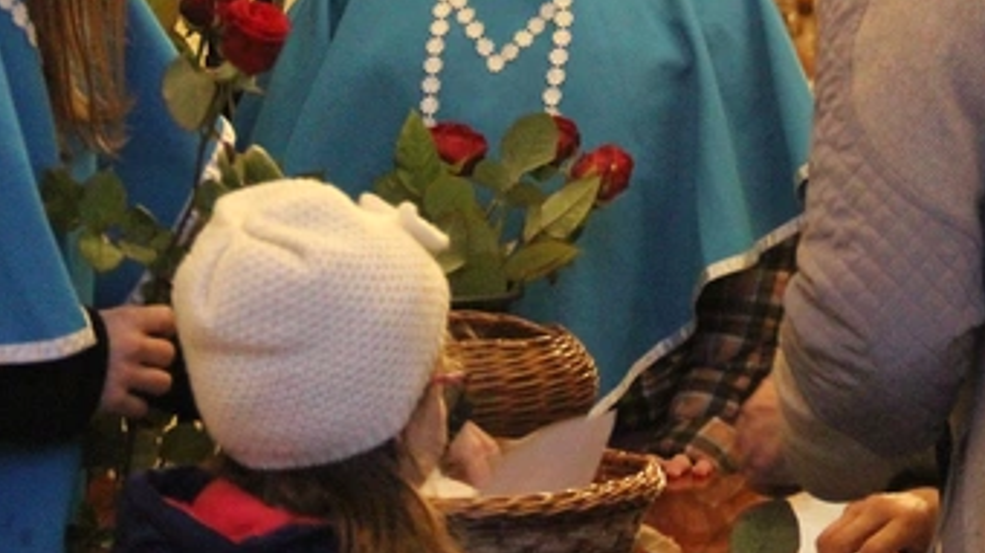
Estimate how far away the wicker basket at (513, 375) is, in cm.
222.5
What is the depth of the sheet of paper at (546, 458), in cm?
211.5
